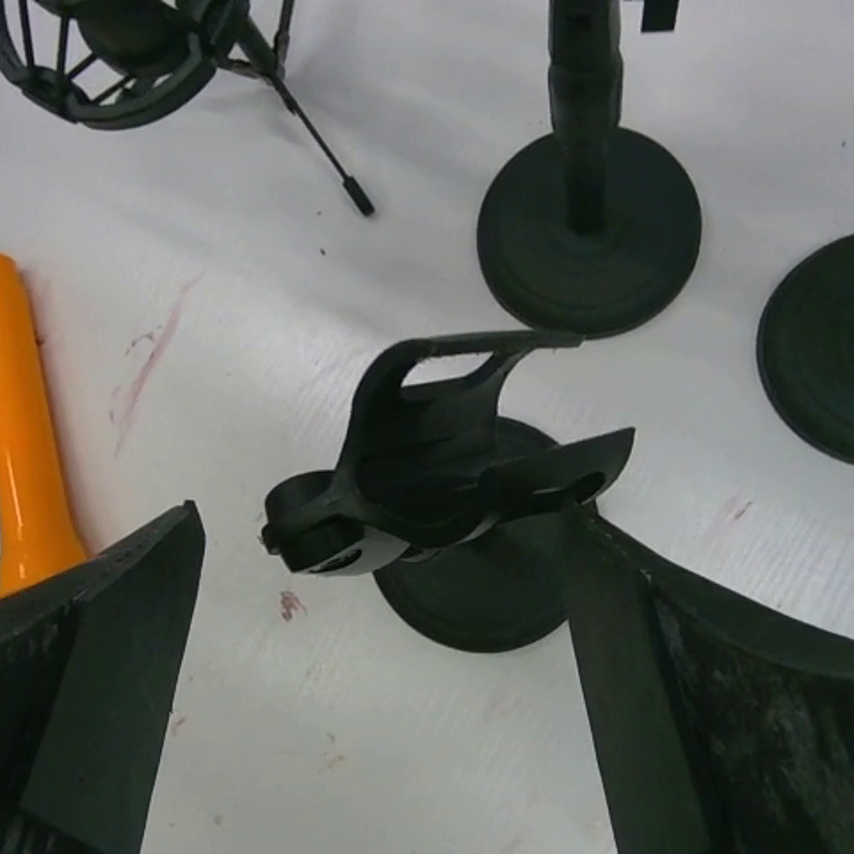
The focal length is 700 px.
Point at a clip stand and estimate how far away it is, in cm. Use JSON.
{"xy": [588, 235], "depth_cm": 33.9}
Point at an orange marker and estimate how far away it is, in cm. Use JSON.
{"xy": [41, 547], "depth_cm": 36.6}
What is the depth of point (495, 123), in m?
0.377
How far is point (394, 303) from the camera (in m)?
0.377
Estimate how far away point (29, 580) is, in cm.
35.5
